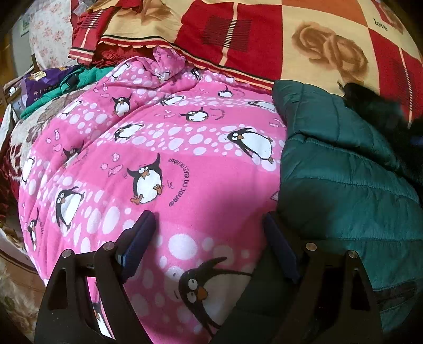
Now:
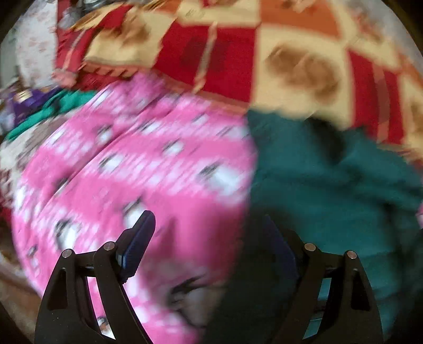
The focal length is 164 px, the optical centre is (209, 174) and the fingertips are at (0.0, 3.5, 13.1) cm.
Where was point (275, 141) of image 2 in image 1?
[308, 111]
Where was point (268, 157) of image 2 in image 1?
[302, 124]
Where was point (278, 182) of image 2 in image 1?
[316, 151]
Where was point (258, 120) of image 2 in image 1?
[287, 90]
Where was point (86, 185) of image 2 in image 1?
[96, 154]
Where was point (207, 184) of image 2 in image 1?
[234, 148]
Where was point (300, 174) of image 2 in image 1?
[342, 140]
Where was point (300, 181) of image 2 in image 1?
[341, 150]
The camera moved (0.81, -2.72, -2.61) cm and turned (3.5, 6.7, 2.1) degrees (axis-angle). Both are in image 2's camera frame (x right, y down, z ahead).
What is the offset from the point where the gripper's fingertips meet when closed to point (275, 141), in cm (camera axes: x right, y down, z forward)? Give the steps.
Match in image 1: (308, 111)
Lens distortion: too large to triangulate
Depth ≈ 21.0 cm
Right of the camera ≈ 9.2 cm
Down from the camera ≈ -4.5 cm
Offset = (right, down, depth) − fingertips = (9.2, -4.5, 21.0) − (0.0, 3.5, 13.1) = (9.2, -8.0, 7.9) cm
Between the fingers? no
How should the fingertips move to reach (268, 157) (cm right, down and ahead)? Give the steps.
Match in image 1: (302, 124)
Lens distortion: too large to triangulate
Depth ≈ 19.3 cm
Right of the camera ≈ 7.3 cm
Down from the camera ≈ -2.1 cm
Offset = (right, down, depth) − fingertips = (7.3, -2.1, 19.3) − (0.0, 3.5, 13.1) = (7.3, -5.6, 6.2) cm
Between the fingers? no
